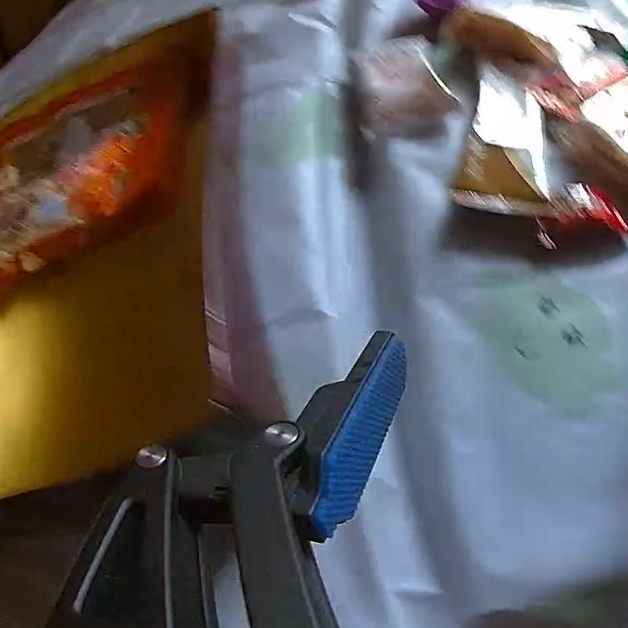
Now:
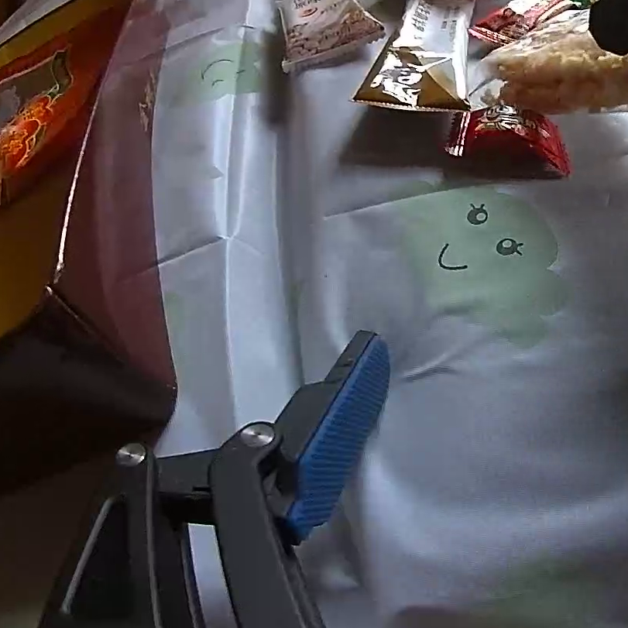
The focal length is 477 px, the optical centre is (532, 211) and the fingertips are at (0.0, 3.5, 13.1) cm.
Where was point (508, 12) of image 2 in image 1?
[572, 81]
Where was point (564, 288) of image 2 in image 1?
[615, 374]
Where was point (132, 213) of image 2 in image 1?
[235, 277]
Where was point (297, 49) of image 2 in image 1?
[380, 118]
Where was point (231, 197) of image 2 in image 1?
[331, 272]
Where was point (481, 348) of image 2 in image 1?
[543, 421]
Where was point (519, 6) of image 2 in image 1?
[583, 74]
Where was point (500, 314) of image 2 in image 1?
[561, 394]
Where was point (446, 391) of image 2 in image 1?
[515, 455]
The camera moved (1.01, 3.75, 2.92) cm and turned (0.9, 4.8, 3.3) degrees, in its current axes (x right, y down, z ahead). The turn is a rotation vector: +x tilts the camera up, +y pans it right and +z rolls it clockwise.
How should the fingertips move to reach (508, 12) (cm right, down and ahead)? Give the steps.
Match in image 1: (572, 81)
Lens distortion: too large to triangulate
Depth ≈ 23.1 cm
Right of the camera ≈ -1.3 cm
Down from the camera ≈ -10.3 cm
Offset = (right, down, depth) - fingertips = (-1.3, -10.3, 23.1) - (0.0, 3.5, 13.1) = (-1.3, -13.8, 10.0) cm
Between the fingers? no
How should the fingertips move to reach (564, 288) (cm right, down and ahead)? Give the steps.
Match in image 1: (615, 374)
Lens distortion: too large to triangulate
Depth ≈ 13.5 cm
Right of the camera = (x - centre x) · depth / focal length = (564 - 532) · 13.5 / 477 = 0.9 cm
Down from the camera = (y - centre y) · depth / focal length = (288 - 211) · 13.5 / 477 = 2.2 cm
Offset = (right, down, depth) - fingertips = (0.9, 2.2, 13.5) - (0.0, 3.5, 13.1) = (0.9, -1.3, 0.4) cm
Between the fingers? maybe
